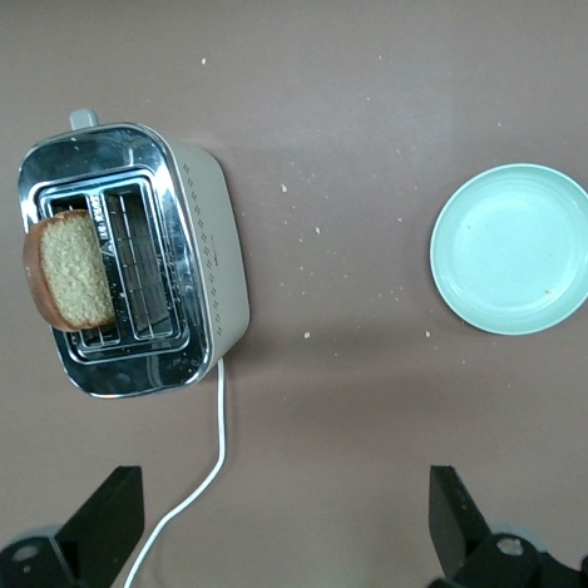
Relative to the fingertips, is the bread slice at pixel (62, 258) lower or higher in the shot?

higher

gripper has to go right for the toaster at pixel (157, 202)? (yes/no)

no

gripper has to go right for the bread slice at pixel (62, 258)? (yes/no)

no

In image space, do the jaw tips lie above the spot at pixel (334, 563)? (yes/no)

yes

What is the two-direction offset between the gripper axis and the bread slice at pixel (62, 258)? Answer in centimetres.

21.1 centimetres left / 6.9 centimetres up

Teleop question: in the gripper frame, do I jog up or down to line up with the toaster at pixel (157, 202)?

up

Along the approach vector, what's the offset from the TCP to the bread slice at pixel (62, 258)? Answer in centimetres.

25.8 centimetres

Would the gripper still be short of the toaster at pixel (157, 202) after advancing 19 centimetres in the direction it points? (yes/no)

yes

